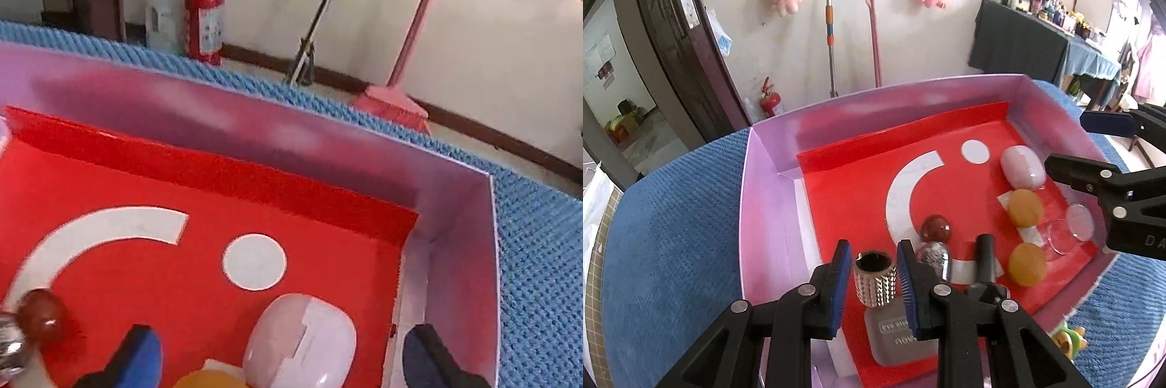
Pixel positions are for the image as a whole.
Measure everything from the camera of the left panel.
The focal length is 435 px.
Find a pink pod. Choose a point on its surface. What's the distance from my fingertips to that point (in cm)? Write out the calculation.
Where the fingertips would meet: pixel (284, 339), depth ≈ 12.9 cm
Pink pod: pixel (299, 354), depth ≈ 17.8 cm
Ahead = object depth - fingertip depth = 17.8 - 12.9 = 4.9 cm
Right of the fingertips ≈ 0.7 cm
Down from the fingertips ≈ 2.0 cm
Straight-line distance = √(ahead² + right² + down²) = √(4.9² + 0.7² + 2.0²) = 5.3 cm
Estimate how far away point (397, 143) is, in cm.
19.9
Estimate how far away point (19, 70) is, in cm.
21.6
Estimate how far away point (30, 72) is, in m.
0.215
